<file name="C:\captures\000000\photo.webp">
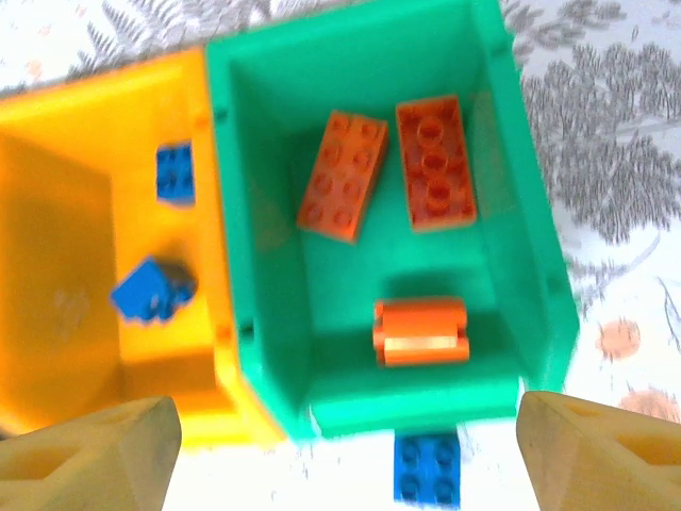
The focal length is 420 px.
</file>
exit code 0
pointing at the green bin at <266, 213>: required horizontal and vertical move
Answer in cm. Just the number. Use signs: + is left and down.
+3.5, -1.0

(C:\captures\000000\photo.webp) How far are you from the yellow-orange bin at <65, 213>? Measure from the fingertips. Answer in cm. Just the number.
21.3

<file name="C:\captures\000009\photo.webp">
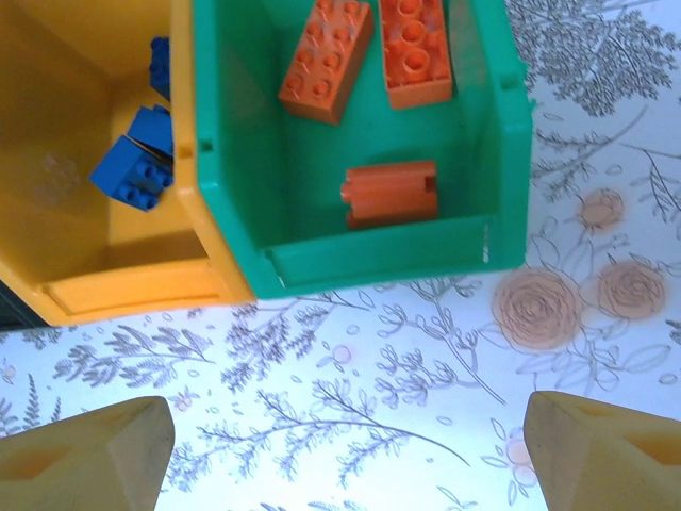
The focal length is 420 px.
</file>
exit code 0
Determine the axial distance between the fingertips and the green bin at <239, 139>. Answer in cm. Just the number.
11.6

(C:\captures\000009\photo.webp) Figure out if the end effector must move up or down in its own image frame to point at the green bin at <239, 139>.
up

